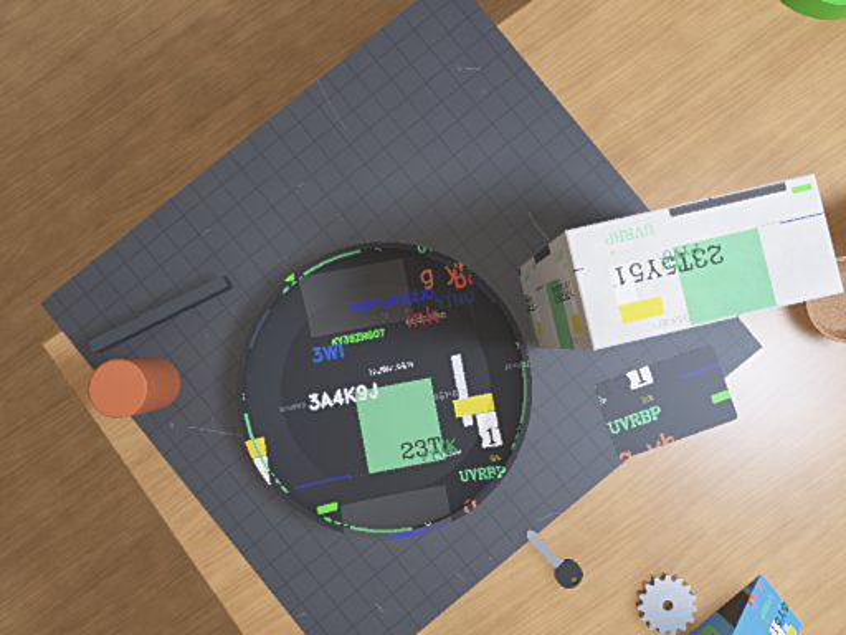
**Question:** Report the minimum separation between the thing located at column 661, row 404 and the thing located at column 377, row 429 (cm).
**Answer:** 4.9 centimeters

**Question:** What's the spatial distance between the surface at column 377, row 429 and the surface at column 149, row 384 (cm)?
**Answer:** 15.0 centimeters

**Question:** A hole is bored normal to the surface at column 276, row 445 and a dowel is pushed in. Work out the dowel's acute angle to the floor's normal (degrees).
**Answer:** 28°

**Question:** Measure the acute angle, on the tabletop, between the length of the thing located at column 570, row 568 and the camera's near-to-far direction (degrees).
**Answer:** 44°

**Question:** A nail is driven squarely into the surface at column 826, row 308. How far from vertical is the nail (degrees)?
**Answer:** 0°

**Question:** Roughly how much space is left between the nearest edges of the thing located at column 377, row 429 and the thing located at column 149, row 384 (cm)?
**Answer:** 4.3 centimeters

